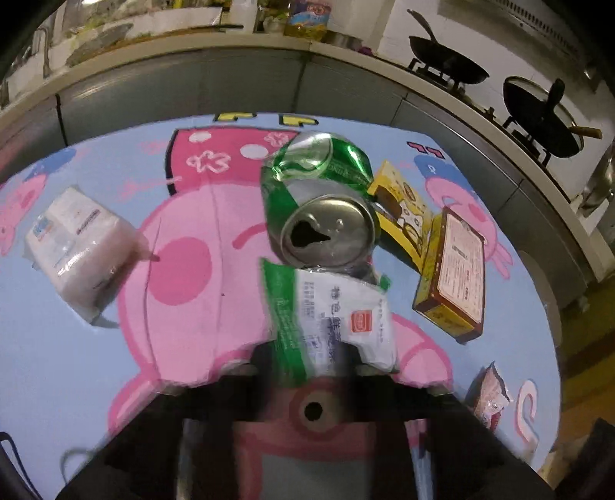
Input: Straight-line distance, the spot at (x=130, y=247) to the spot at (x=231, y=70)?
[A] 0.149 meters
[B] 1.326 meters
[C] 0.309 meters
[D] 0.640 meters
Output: [D] 0.640 meters
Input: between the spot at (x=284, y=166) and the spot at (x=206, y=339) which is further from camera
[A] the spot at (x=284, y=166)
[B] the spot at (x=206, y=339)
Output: [A] the spot at (x=284, y=166)
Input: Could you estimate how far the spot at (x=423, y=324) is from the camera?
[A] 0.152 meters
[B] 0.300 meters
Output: [A] 0.152 meters
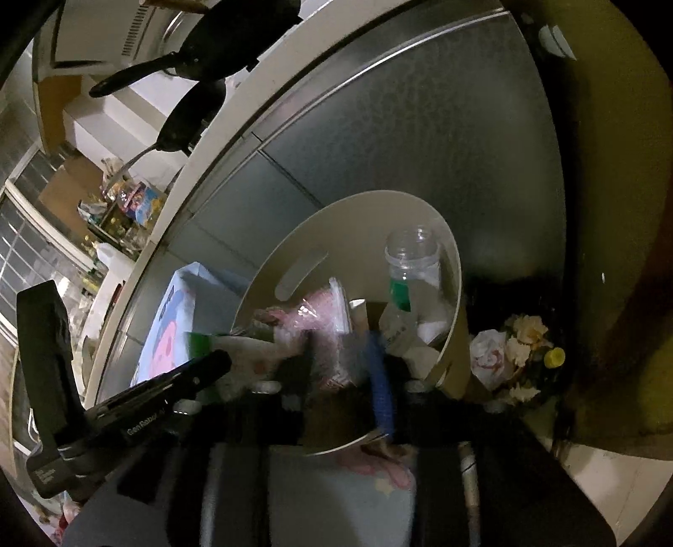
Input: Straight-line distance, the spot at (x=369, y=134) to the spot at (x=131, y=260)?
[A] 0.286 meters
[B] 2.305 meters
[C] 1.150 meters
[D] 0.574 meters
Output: [C] 1.150 meters
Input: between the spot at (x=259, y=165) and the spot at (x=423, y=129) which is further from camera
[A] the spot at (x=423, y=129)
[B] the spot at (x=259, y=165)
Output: [B] the spot at (x=259, y=165)
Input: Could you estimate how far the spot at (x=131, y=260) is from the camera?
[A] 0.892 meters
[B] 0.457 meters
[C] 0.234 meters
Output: [A] 0.892 meters
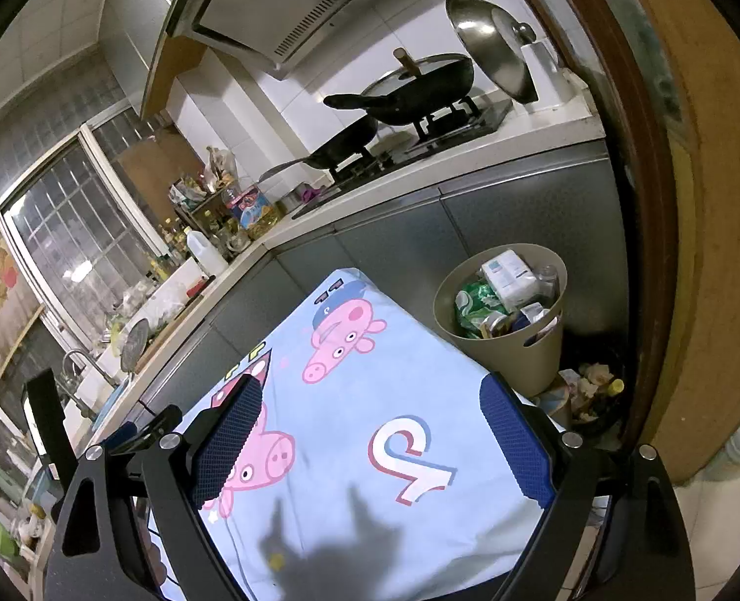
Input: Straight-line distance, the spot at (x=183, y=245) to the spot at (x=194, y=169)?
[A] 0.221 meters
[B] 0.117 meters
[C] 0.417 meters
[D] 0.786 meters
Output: [C] 0.417 meters
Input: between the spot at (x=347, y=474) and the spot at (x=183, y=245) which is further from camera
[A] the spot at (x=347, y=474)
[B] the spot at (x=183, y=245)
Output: [B] the spot at (x=183, y=245)
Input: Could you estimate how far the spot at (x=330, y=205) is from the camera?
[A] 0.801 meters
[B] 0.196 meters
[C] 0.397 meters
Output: [A] 0.801 meters
